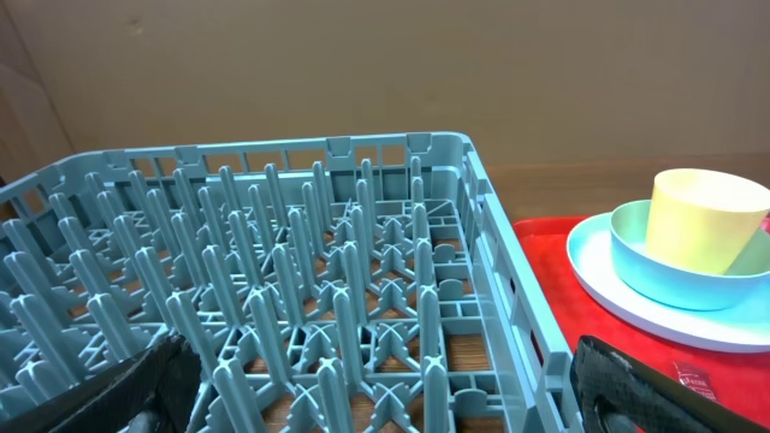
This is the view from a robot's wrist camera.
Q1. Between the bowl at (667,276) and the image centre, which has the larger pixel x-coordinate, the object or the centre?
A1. The object.

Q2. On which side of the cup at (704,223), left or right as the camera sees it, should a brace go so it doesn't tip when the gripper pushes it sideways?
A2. Right.

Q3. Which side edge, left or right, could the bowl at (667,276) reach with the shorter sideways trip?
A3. Right.

